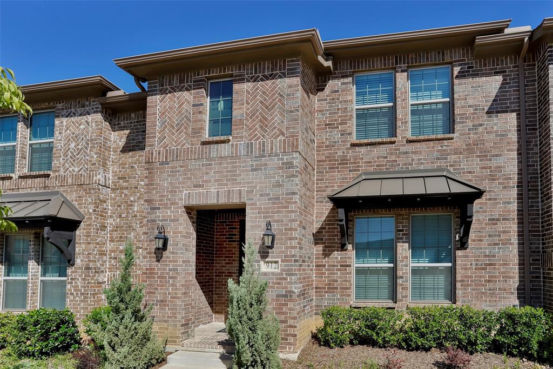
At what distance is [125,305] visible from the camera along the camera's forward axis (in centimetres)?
912

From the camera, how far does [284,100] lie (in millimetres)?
9773

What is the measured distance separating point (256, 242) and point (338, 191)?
196cm

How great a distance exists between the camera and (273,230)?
9.44m

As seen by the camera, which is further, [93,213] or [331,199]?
[93,213]

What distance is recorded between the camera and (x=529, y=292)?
9.23m

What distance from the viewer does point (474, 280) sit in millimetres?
9484

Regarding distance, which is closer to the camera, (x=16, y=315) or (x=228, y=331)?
(x=228, y=331)

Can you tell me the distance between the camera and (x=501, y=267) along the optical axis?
9406 millimetres

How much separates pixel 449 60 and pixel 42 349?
10486 mm

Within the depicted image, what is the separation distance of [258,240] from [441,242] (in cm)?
370

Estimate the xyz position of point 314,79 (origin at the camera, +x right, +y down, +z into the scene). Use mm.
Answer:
(834, -2323, 10758)

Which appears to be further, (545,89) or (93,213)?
(93,213)

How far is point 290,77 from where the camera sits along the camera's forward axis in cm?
981

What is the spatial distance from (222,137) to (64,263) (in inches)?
209

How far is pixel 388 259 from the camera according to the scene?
10047mm

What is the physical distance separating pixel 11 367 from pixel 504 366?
8.86 meters

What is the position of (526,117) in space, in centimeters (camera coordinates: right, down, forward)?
(500, -134, 967)

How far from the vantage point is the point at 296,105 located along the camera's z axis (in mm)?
9664

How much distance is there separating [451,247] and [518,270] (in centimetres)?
127

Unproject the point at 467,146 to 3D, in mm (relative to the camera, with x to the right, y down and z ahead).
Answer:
(3899, -778, 9883)
